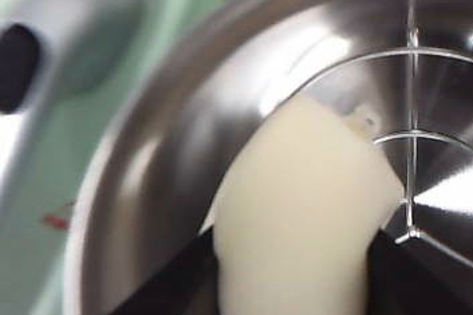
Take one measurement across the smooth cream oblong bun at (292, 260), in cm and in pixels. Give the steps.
Actual size ≈ 2.7 cm
Opposite edges: (215, 238), (366, 282)
Size in the image = √((366 - 215)² + (282 - 238)²) = 157 px
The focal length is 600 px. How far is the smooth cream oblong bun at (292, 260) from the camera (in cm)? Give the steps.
Distance from the camera = focal length · actual size / size in the image = 600 · 2.7 / 157 = 10.3 cm
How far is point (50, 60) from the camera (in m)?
0.150
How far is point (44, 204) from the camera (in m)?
0.189
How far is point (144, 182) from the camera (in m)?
0.146
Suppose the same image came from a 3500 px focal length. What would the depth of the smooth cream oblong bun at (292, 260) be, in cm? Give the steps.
Distance from the camera = focal length · actual size / size in the image = 3500 · 2.7 / 157 = 60.2 cm
